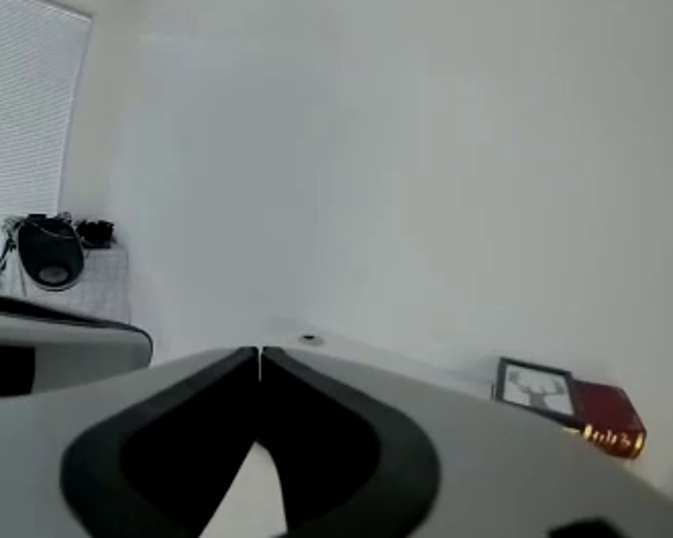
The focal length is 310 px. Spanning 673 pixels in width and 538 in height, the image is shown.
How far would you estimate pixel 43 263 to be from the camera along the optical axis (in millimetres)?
1040

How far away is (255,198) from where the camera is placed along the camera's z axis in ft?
3.147

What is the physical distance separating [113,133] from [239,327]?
5.611 feet

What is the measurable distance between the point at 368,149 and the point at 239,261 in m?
0.566

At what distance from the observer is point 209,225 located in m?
1.089

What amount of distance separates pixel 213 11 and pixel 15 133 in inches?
62.34

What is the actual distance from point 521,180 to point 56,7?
2.843 meters

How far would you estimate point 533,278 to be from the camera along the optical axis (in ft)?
2.001

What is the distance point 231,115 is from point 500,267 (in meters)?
0.977

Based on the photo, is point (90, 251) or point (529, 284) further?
point (90, 251)

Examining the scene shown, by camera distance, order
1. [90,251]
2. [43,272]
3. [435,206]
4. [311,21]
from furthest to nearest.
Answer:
[90,251] → [43,272] → [311,21] → [435,206]

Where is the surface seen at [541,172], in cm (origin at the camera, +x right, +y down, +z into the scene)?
(42.0, -17.3, 57.3)

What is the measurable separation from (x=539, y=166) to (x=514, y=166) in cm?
4.9

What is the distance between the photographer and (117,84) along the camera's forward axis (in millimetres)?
1598

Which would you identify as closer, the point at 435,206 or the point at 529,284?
the point at 529,284

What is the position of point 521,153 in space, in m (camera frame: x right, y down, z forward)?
(0.389, -0.216, 0.586)

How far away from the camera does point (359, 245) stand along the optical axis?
79.6cm

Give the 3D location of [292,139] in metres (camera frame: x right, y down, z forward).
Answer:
(-0.123, -0.387, 0.865)

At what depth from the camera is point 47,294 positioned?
3.720 feet

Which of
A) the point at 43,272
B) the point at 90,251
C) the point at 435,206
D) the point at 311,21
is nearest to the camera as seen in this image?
the point at 435,206

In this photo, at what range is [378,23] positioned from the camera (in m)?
0.679

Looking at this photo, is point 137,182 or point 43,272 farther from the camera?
point 137,182

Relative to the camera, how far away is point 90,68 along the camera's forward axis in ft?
4.650
